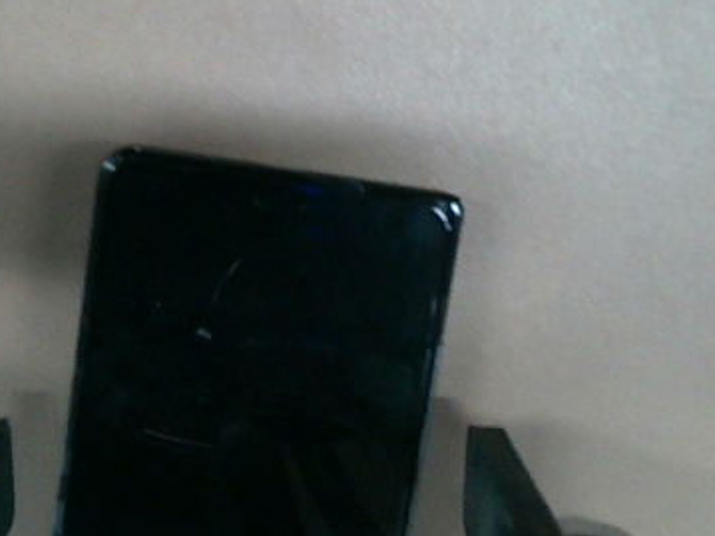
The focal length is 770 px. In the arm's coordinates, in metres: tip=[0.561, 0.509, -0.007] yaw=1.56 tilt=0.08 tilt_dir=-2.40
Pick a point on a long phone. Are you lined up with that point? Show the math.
Long phone: at (251, 395)
Spot straight below the gripper: (245, 441)
Error right in the picture ≈ 0.003 m
Error up in the picture ≈ 0.014 m
Picture right, in the arm's axes = (cos(yaw), sin(yaw)) = (cos(1.56), sin(1.56)) = (0.011, 1.000)
Picture up, in the arm's axes = (-sin(yaw), cos(yaw)) = (-1.000, 0.011)
Move = error right · picture right + error up · picture up = 0.003 · (0.011, 1.000) + 0.014 · (-1.000, 0.011) = (-0.014, 0.003) m
New position = tip + move = (0.561, 0.509) + (-0.014, 0.003) = (0.547, 0.512) m
Distance to move = √((-0.014)² + 0.003²) = 0.014 m
Lined up (within 0.02 m)? 0.014 < 0.02, so yes
